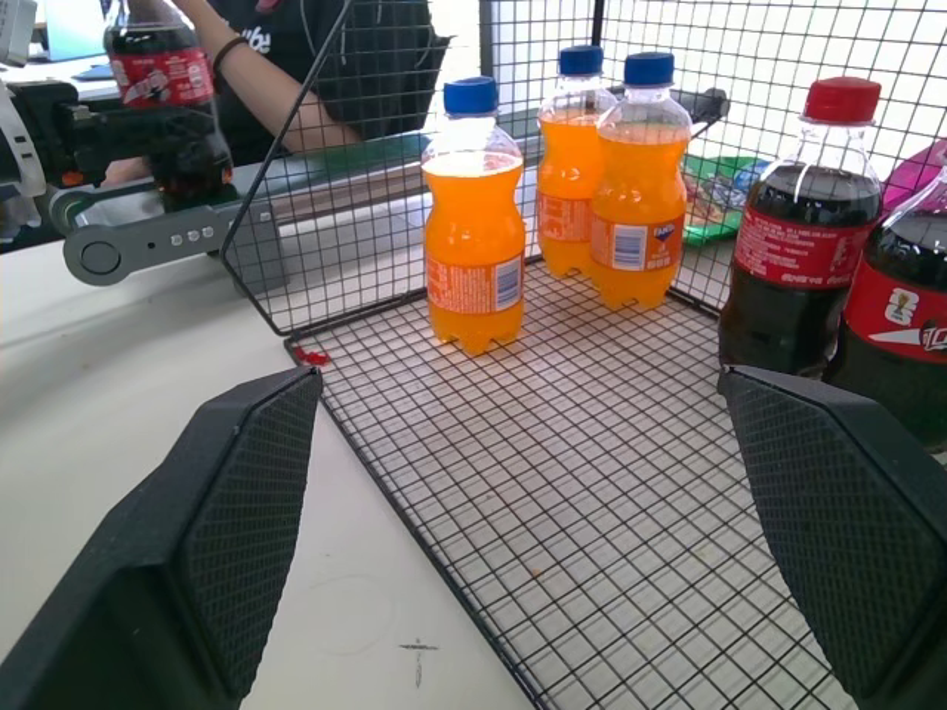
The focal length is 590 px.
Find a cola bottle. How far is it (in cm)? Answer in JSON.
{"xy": [156, 55], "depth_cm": 39.3}
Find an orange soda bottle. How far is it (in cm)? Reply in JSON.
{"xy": [639, 203], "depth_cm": 37.0}
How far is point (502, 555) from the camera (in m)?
0.256
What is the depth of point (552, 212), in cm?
43.2
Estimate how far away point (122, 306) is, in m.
0.458
